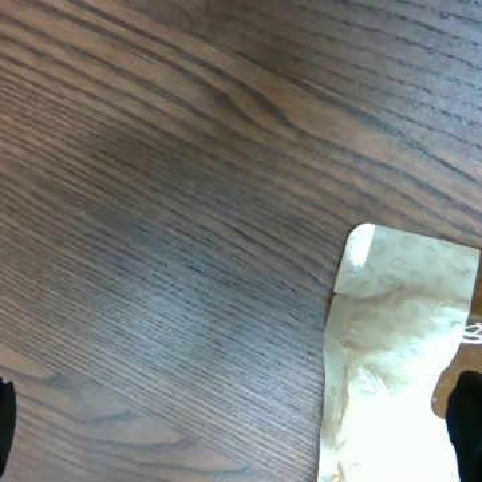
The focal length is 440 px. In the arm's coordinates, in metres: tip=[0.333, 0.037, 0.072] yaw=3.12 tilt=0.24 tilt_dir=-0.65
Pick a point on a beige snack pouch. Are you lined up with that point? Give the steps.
Beige snack pouch: pixel (445, 309)
Going straight down, the gripper lands at: (253, 264)
Error right in the picture ≈ 0.071 m
Error up in the picture ≈ -0.009 m
Picture right, in the arm's axes = (cos(yaw), sin(yaw)) = (cos(3.12), sin(3.12)) = (-1.000, 0.022)
Picture up, in the arm's axes = (-sin(yaw), cos(yaw)) = (-0.022, -1.000)
Move = error right × picture right + error up × picture up = 0.071 × (-1.000, 0.022) + (-0.009) × (-0.022, -1.000) = (-0.071, 0.011) m
New position = tip + move = (0.333, 0.037) + (-0.071, 0.011) = (0.262, 0.048) m
Length of the move = √((-0.071)² + 0.011²) = 0.072 m
Lined up (within 0.02 m)? 0.072 ≥ 0.02, so no
